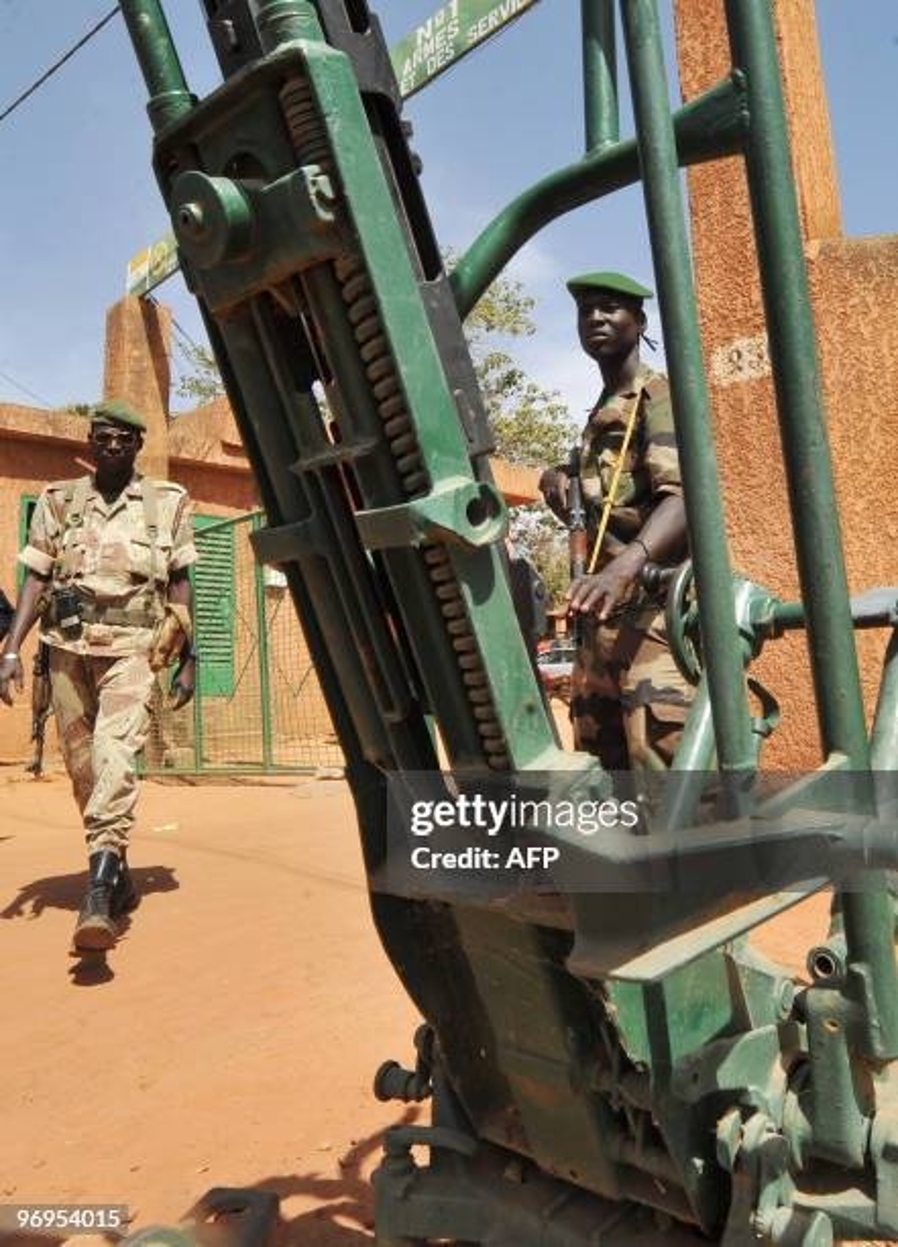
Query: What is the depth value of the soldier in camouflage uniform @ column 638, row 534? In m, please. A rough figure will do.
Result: Around 4.4m
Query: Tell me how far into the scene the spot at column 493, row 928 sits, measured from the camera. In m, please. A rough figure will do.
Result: Around 3.1m
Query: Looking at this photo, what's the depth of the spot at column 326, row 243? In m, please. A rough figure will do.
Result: Around 2.9m
